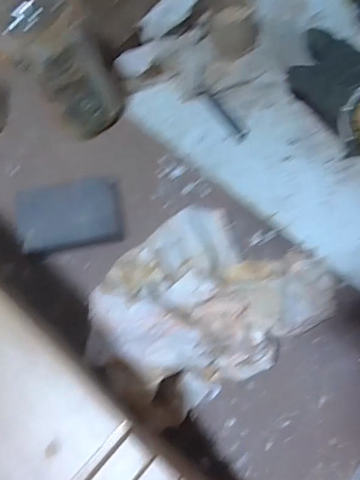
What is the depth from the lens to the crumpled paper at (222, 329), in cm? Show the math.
Opposite edges: (137, 413), (319, 258)
True size across the view ≈ 22.9 cm
Size in pixels = √((319 - 137)² + (413 - 258)²) = 239 px
Focal length ≈ 400 px
Depth = focal length × true size / size in pixels = 400 × 22.9 / 239 = 38.3 cm
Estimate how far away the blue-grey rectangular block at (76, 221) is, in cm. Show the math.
Opposite edges: (15, 227), (121, 207)
True size across the view ≈ 11.2 cm
Size in pixels = √((121 - 15)² + (227 - 207)²) = 108 px
Depth = focal length × true size / size in pixels = 400 × 11.2 / 108 = 41.5 cm
